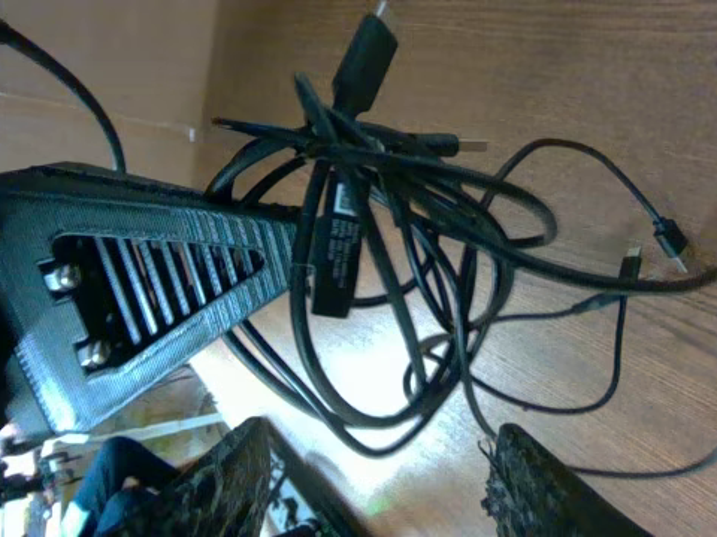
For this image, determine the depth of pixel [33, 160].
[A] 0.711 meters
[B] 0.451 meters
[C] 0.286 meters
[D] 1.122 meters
[A]
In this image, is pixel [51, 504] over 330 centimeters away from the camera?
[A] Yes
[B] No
[B]
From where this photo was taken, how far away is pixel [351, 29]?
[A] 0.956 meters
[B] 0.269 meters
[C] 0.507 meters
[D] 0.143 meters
[C]
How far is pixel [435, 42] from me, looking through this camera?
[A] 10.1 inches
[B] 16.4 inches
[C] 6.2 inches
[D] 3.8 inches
[B]
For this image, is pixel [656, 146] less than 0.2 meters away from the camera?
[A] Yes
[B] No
[B]
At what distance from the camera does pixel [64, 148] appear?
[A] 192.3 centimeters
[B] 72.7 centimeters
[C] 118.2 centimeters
[B]
